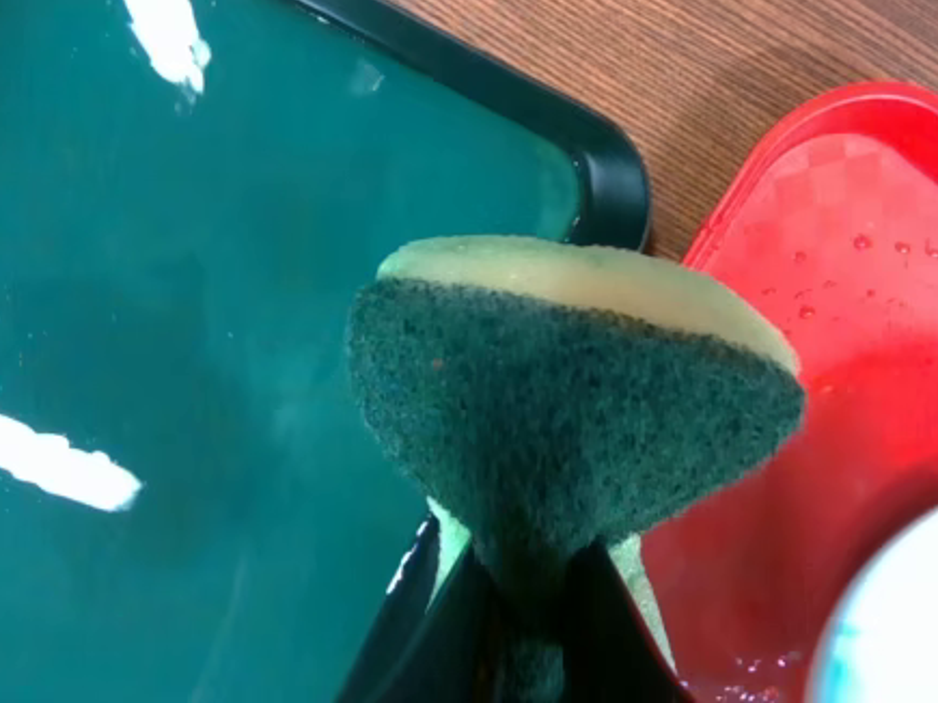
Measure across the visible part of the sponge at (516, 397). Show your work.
Real size ≈ 4.6 cm
Edges: (380, 273), (654, 523)
Size in pixels = √((654 − 380)² + (523 − 273)²) = 371 px
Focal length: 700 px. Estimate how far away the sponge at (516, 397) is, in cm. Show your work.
Depth = focal length × real size / size in pixels = 700 × 4.6 / 371 = 8.7 cm
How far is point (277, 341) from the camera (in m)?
0.21
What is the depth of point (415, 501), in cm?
22.9
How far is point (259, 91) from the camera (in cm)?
18.7
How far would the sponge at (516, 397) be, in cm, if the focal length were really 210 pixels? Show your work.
Depth = focal length × real size / size in pixels = 210 × 4.6 / 371 = 2.6 cm
